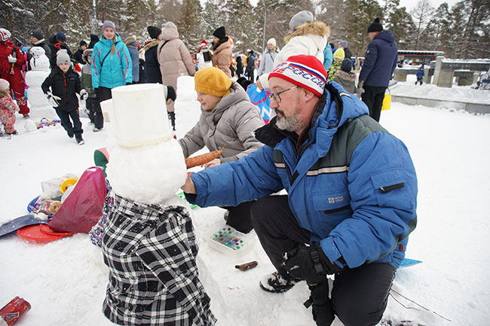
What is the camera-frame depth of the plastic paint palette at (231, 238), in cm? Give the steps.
Opposite edges: (211, 235), (252, 247)
Physical size across the view: about 35.9 cm
Size in pixels = sqrt((252 - 211)^2 + (247 - 235)^2) = 43 px
Focal length: about 280 px
Distance = focal length * physical size / size in pixels = 280 * 35.9 / 43 = 233.8 cm
